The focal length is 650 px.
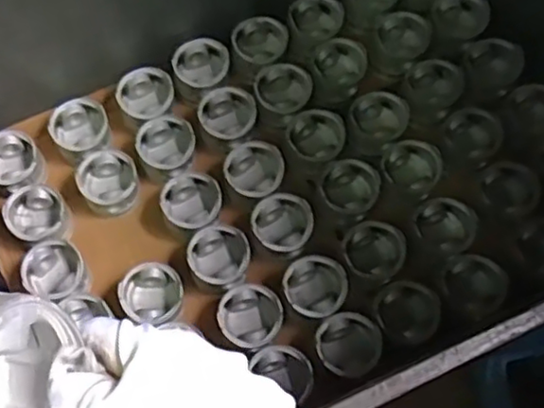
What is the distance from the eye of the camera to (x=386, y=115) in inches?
46.80

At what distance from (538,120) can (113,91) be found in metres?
0.760

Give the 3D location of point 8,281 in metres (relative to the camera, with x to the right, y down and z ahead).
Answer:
(-0.462, 0.136, 1.095)

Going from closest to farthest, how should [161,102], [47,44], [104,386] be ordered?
[104,386] < [47,44] < [161,102]

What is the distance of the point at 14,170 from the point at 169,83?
1.041ft

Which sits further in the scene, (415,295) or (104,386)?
(415,295)

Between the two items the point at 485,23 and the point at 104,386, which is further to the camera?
the point at 485,23

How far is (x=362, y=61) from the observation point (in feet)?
3.979

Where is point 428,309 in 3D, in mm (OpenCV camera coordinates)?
(247, 169, 1065)

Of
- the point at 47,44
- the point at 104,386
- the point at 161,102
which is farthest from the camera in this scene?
the point at 161,102

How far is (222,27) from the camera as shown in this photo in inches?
46.55

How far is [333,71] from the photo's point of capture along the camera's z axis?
4.021ft

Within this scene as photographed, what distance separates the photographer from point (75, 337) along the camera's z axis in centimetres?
31.0

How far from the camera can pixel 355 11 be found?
1266mm

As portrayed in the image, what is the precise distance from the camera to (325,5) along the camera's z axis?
4.083 ft

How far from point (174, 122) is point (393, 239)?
42.4cm

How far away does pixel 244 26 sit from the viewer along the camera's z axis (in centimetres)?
120.0

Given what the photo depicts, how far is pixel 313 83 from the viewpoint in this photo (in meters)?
1.193

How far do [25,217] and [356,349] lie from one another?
1.993 feet

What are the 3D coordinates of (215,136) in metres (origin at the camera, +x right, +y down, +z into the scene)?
(-0.101, -0.118, 1.142)

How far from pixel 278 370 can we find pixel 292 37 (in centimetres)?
60.8

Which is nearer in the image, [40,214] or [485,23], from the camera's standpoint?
[40,214]

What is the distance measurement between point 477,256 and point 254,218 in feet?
1.213
